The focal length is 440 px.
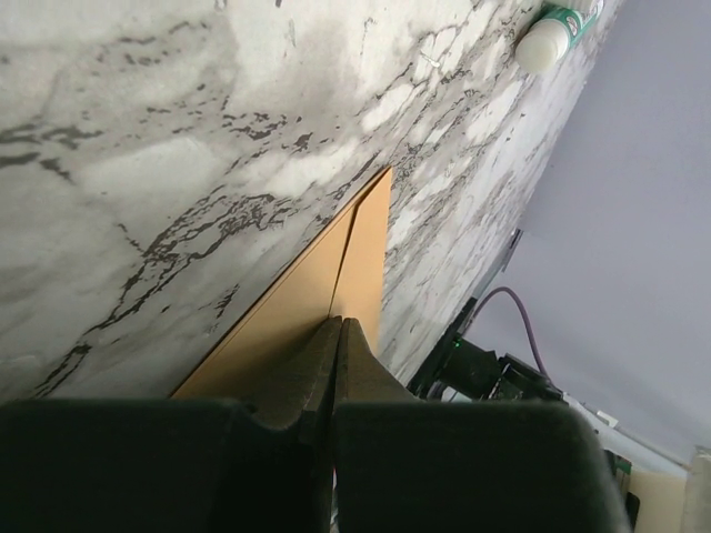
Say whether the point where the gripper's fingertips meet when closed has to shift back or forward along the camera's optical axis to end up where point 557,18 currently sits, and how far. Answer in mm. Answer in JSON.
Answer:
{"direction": "forward", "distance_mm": 37}

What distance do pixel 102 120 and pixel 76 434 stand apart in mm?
36

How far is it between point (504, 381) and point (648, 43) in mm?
453

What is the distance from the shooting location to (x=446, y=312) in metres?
0.433

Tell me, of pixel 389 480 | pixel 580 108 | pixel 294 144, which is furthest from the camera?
pixel 580 108

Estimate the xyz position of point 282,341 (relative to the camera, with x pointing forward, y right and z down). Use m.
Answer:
(0.123, -0.022, 0.020)

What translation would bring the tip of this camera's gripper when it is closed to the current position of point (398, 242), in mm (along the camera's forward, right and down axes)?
(27, 22, -31)

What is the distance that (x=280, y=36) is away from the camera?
2.68 inches

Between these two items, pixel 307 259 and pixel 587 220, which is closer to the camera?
pixel 307 259

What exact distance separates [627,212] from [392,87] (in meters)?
0.664

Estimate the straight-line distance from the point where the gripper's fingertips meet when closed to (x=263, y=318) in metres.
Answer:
0.047

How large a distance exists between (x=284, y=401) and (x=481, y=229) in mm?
323

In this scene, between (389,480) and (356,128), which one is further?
(356,128)

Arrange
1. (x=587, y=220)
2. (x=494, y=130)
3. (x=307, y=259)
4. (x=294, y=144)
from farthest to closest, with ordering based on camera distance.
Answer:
(x=587, y=220), (x=494, y=130), (x=307, y=259), (x=294, y=144)

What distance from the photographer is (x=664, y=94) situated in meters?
0.551

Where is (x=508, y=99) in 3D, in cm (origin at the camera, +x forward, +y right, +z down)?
(22.6, 7.8, -9.0)

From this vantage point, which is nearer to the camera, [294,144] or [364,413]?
[364,413]

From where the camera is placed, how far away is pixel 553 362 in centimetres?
85.2

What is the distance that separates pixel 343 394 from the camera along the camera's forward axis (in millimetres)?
83

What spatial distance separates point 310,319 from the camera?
13.2 cm

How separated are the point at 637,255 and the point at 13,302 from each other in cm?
77.6

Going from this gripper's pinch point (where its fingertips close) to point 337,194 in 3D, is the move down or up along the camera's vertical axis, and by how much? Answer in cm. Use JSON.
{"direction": "up", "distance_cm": 3.8}

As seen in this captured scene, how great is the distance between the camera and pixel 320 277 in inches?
4.85

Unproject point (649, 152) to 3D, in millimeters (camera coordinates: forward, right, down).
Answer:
(591, 398, -164)

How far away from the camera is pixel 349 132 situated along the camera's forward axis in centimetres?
10.1

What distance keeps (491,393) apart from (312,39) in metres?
0.510

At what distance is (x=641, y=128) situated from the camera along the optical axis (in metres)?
0.581
